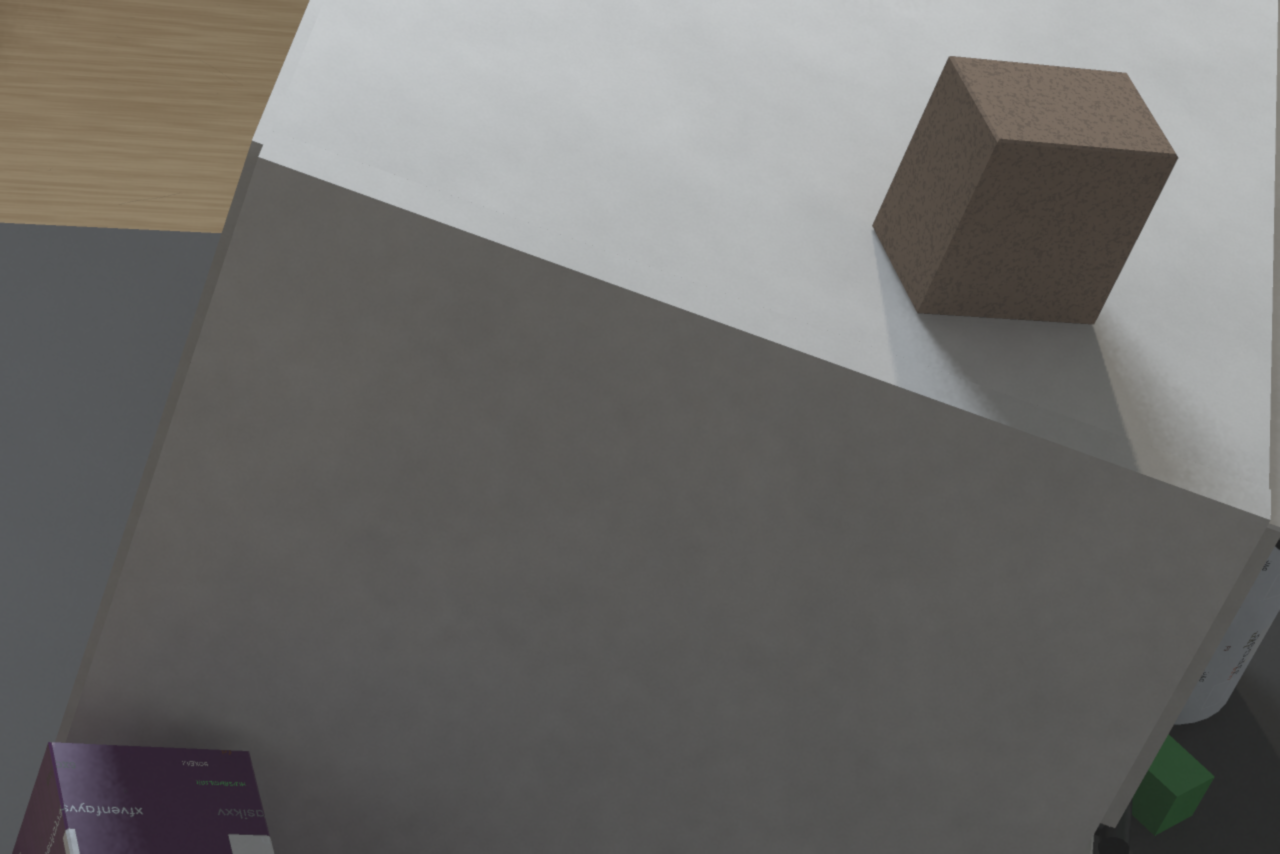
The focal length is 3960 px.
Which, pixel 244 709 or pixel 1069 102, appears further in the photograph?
pixel 244 709

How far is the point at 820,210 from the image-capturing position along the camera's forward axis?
1.190m

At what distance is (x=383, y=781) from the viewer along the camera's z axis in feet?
4.097

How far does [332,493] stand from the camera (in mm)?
1184

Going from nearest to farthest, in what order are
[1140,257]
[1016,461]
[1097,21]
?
1. [1016,461]
2. [1140,257]
3. [1097,21]

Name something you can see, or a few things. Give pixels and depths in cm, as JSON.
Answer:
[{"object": "box", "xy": [1023, 191], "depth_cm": 114.2}]

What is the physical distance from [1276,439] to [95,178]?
187.0 centimetres

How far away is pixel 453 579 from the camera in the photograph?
119.7cm

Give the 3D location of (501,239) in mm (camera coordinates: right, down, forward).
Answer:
(-39, -53, 1124)

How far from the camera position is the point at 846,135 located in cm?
122.6

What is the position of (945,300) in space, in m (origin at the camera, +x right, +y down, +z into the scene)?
(0.090, -0.037, 1.163)

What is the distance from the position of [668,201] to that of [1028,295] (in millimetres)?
110

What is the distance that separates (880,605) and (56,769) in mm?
255

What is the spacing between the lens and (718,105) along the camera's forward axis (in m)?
1.216

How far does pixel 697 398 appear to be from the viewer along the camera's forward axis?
114.5 centimetres

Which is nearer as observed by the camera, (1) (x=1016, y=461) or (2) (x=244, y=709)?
(1) (x=1016, y=461)

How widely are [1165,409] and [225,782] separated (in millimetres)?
310

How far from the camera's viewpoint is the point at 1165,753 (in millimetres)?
1516
